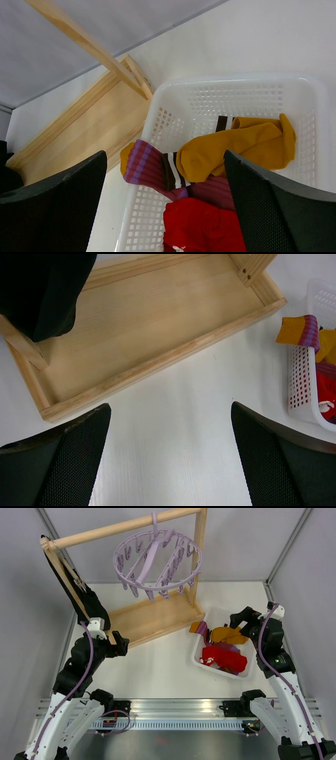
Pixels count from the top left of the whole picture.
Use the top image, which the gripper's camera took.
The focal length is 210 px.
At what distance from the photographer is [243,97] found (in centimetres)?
34.7

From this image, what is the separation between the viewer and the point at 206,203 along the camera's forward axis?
34.2 cm

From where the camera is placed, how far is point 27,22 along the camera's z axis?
560 millimetres

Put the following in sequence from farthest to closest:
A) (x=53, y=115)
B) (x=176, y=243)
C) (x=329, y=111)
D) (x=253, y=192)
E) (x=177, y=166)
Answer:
(x=53, y=115)
(x=177, y=166)
(x=176, y=243)
(x=329, y=111)
(x=253, y=192)

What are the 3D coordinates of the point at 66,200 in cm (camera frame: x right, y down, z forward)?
(-4.5, 3.3, 9.0)

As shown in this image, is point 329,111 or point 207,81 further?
point 207,81

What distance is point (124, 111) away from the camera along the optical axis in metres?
0.55

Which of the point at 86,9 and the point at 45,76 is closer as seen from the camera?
the point at 86,9

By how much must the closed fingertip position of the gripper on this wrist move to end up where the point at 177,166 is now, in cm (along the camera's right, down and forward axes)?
(2.1, 5.2, 22.2)

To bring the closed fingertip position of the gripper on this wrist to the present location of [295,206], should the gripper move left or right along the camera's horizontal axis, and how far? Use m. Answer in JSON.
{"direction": "right", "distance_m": 0.045}

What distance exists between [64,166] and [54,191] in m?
0.57

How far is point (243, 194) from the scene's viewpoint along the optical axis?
11.5 centimetres

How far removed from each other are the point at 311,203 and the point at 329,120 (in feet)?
0.79

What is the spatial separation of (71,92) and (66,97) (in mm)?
25

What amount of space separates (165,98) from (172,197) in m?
0.18

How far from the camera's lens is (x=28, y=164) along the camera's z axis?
66.3 cm

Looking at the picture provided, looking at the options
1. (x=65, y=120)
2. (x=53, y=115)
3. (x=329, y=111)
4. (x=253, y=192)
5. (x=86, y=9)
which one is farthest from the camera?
(x=53, y=115)

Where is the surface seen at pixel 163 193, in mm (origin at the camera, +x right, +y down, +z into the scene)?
(-6, 118, 363)

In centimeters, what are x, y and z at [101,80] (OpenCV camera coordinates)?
(-18.4, -12.7, 57.3)

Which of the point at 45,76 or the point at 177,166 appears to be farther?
the point at 45,76

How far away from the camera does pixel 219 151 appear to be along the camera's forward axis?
0.35 meters

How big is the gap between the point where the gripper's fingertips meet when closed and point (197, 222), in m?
0.22

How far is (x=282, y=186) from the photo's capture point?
81mm

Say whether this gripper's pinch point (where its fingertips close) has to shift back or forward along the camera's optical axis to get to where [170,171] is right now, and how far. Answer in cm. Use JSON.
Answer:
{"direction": "forward", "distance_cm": 21.4}

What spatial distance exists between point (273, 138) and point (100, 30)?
54.9 centimetres

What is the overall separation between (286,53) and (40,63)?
73.0 cm

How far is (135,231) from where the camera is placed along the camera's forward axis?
336 mm
